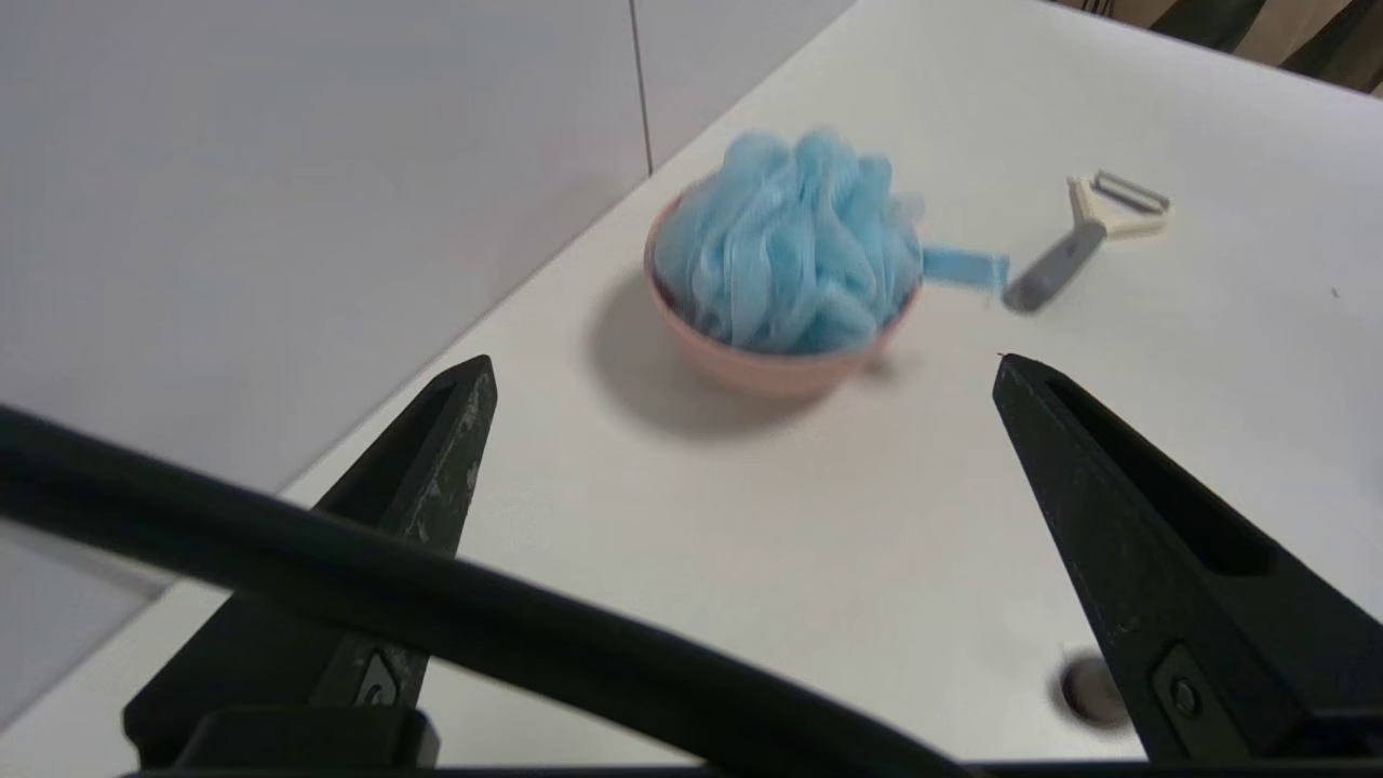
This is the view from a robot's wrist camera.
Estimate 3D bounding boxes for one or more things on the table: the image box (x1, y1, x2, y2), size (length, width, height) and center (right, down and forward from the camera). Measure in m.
- pink bowl: [644, 196, 919, 399]; [0.134, 0.063, 0.071]; [0.041, -0.014, 0.388] m

